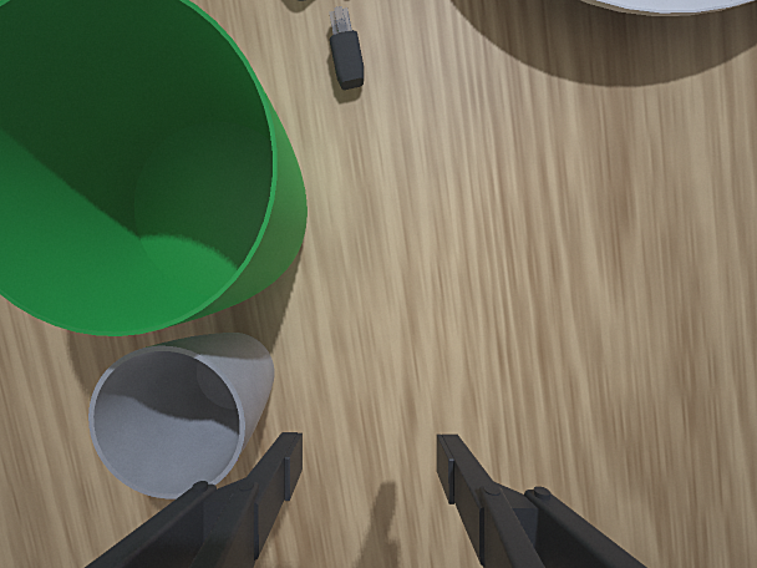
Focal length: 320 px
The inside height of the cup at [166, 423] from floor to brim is 74 millimetres.
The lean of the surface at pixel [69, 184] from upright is 4 degrees.
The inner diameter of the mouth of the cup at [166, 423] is 68 millimetres.
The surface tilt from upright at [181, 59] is 3 degrees.
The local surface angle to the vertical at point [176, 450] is 5 degrees.
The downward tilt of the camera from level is 87 degrees.
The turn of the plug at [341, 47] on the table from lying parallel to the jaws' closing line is 79 degrees.
